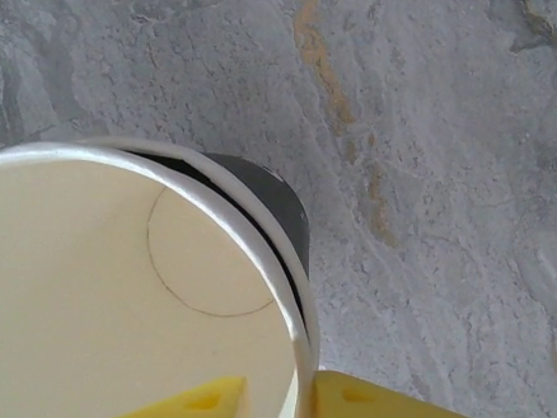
distance camera the spot at pixel (x=65, y=64)
Measure in m. Answer in JSON.
=> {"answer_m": 0.216}
The spot at pixel (x=27, y=196) is how far from the camera? Measure in m. Answer in JSON.
=> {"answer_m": 0.107}
Along the viewing direction, how far away is the spot at pixel (x=167, y=380)? Measure in m. Answer in JSON.
=> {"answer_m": 0.155}
What's the 3D distance the spot at pixel (x=65, y=64) to the spot at pixel (x=487, y=45)? Measure in m. Answer in JSON.
=> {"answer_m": 0.176}
hey which is further back, the spot at pixel (x=487, y=45) or the spot at pixel (x=286, y=259)
Answer in JSON.
=> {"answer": "spot at pixel (x=487, y=45)"}
